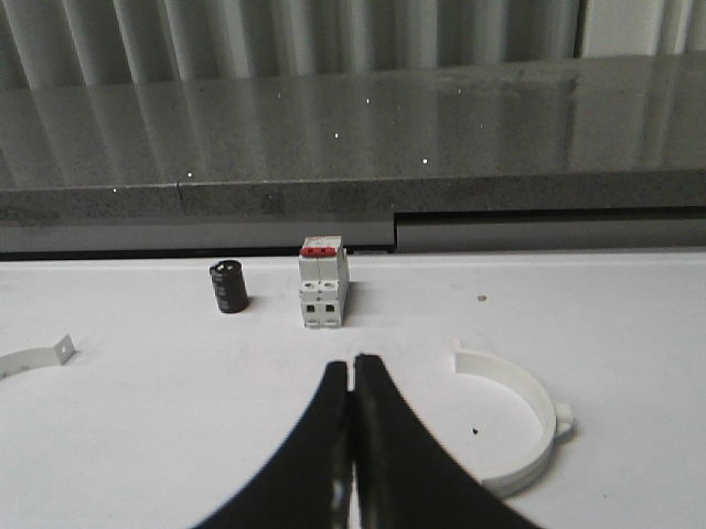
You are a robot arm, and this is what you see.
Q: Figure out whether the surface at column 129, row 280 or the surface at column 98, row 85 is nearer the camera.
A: The surface at column 129, row 280.
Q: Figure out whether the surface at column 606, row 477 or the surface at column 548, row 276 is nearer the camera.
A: The surface at column 606, row 477.
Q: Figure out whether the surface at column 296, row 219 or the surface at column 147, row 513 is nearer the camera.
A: The surface at column 147, row 513.
